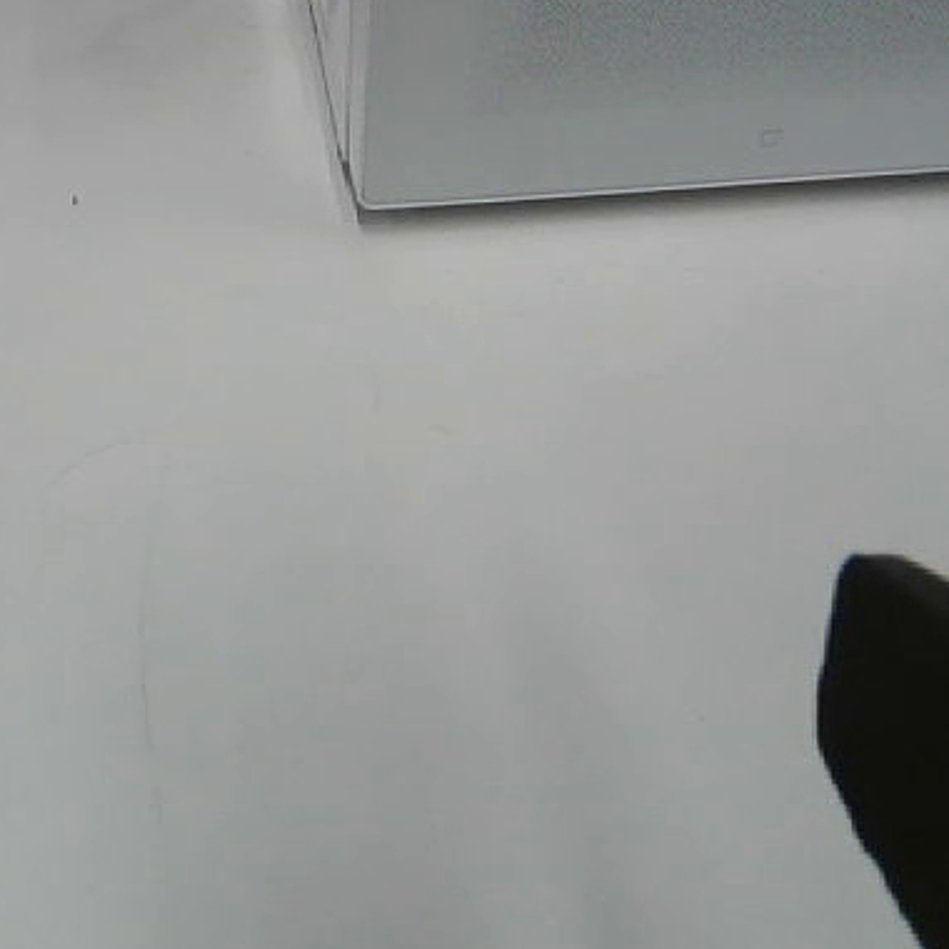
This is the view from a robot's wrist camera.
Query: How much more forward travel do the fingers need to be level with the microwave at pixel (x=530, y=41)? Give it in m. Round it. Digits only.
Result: 0.38
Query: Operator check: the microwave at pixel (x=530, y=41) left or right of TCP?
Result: right
